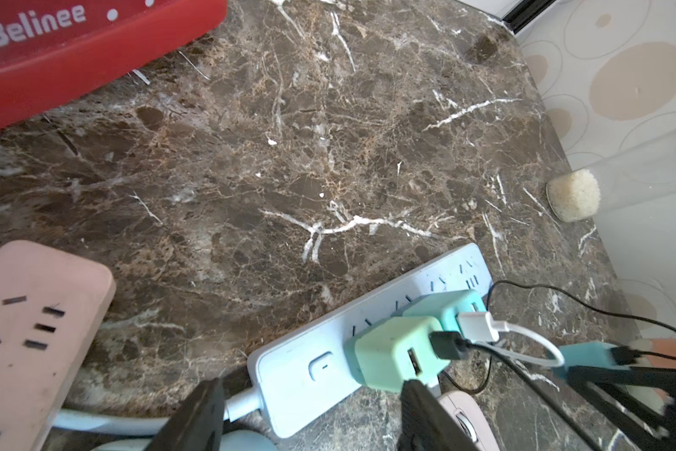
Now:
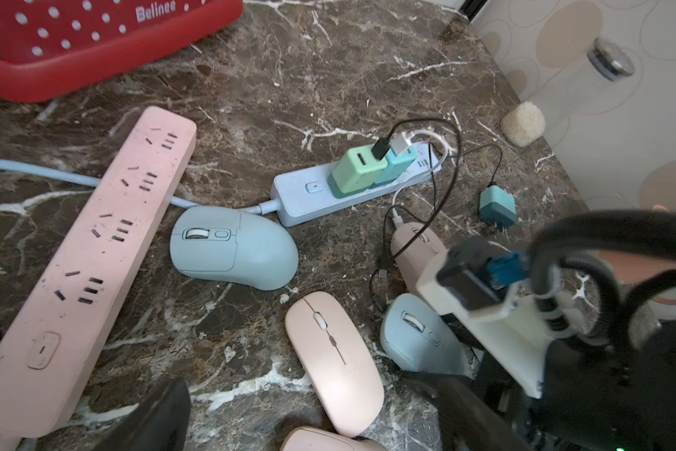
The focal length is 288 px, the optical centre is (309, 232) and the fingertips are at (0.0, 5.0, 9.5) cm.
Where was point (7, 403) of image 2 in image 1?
out of view
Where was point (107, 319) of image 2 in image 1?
out of view
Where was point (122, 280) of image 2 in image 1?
out of view
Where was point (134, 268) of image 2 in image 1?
out of view
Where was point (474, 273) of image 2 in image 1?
out of view
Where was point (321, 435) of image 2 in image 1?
out of view
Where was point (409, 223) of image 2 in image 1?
[448, 395]
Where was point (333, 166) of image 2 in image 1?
[353, 316]
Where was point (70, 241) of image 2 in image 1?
out of view
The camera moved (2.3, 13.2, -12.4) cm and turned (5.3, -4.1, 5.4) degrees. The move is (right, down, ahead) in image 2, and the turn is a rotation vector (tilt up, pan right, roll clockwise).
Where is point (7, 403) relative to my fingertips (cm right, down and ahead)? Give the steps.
Same point in image 1: out of view, so can't triangulate
Depth ~ 15.0 cm
Right of the camera ~ -15.8 cm
Down from the camera ~ 8.4 cm
Offset = (right, down, depth) - fingertips = (-15.8, 8.4, 15.0) - (0.0, 5.0, 9.5) = (-15.8, 3.4, 5.5) cm
Between the fingers? no
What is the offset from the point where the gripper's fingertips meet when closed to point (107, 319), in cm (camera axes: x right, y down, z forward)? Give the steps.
Same point in image 1: out of view, so can't triangulate
Depth ~ 18.6 cm
Right of the camera ~ -13.1 cm
Down from the camera ~ 5.3 cm
Offset = (right, down, depth) - fingertips = (-13.1, 5.3, 18.6) - (0.0, 5.0, 9.5) = (-13.1, 0.3, 9.1) cm
Between the fingers? no
